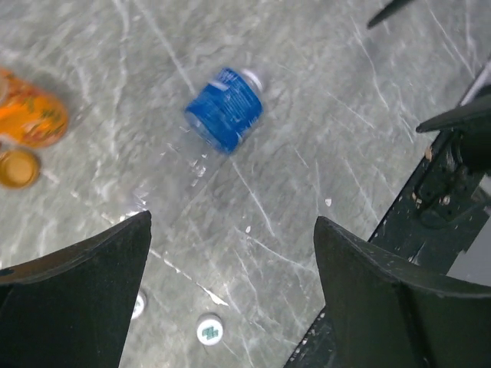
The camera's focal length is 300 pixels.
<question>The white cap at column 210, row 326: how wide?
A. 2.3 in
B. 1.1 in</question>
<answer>B</answer>
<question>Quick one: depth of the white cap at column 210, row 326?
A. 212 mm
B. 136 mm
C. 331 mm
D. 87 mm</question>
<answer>C</answer>
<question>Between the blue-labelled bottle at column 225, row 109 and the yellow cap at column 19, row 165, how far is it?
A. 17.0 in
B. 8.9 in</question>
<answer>B</answer>
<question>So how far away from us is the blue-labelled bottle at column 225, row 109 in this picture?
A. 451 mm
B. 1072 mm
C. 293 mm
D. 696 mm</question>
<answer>C</answer>
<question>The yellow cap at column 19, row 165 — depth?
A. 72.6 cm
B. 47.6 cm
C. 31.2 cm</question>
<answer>C</answer>
